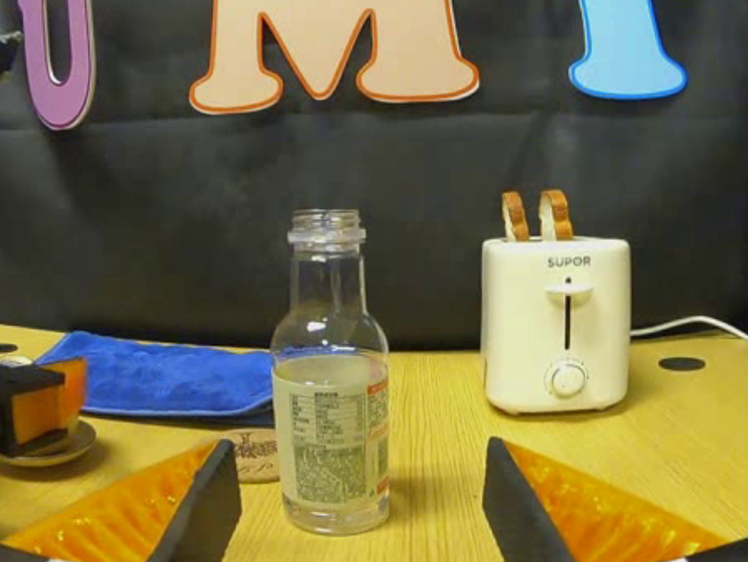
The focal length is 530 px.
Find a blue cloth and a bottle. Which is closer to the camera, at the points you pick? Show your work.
Blue cloth: at (152, 379), depth ≈ 45.5 cm
Bottle: at (329, 338), depth ≈ 25.7 cm
Depths: 25.7 < 45.5
Closer to the camera: bottle
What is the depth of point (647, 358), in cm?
58.8
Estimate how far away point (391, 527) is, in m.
0.264
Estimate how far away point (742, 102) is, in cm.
60.4
